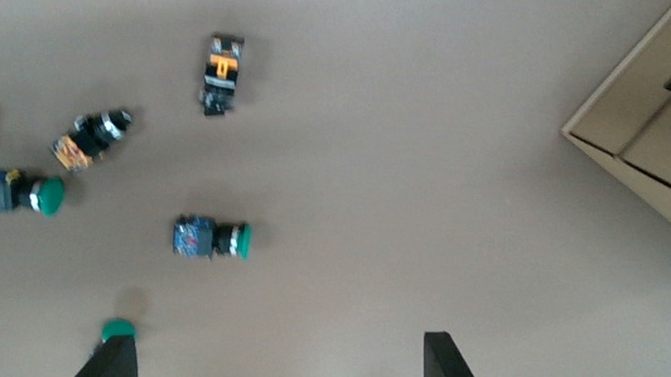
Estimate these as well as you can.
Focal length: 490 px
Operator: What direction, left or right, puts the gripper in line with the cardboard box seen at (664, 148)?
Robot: right
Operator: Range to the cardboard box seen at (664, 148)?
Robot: 402 millimeters
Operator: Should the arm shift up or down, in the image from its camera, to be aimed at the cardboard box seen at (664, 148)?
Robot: up
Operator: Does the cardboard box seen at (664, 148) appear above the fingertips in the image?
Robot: yes
